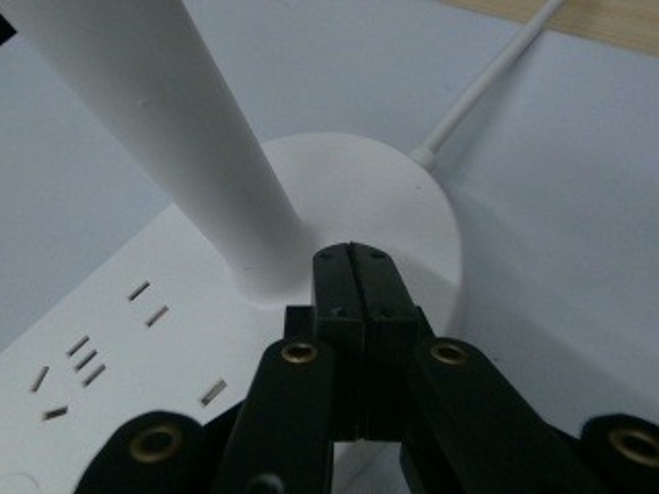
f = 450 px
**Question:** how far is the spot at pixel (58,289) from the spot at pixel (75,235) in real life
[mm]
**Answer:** Close to 28 mm.

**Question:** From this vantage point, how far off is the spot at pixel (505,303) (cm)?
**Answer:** 14 cm or so.

